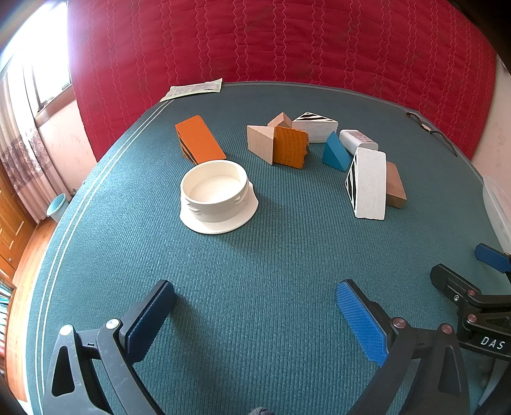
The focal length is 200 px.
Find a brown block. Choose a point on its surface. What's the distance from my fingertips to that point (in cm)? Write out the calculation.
Where the fingertips would meet: pixel (256, 275), depth ≈ 13.1 cm
Brown block: pixel (290, 143), depth ≈ 16.4 cm
Ahead = object depth − fingertip depth = 16.4 − 13.1 = 3.3 cm
Right of the fingertips ≈ 3.0 cm
Down from the fingertips ≈ -10.7 cm
Total distance = √(ahead² + right² + down²) = √(3.3² + 3.0² + (-10.7)²) = 11.6 cm
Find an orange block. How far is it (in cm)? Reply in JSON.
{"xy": [199, 146], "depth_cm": 18.1}
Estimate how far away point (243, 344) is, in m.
0.094
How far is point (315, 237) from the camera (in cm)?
13.6
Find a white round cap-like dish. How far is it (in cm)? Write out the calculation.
Pixel: (206, 183)
Edges: (180, 197), (255, 197)
Span in pixels = 255 − 180 = 75 px
Actual span ≈ 5.7 cm
Distance from the camera = focal length × actual span / span in pixels = 200 × 5.7 / 75 = 15.2 cm
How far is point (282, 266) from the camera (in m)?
0.124
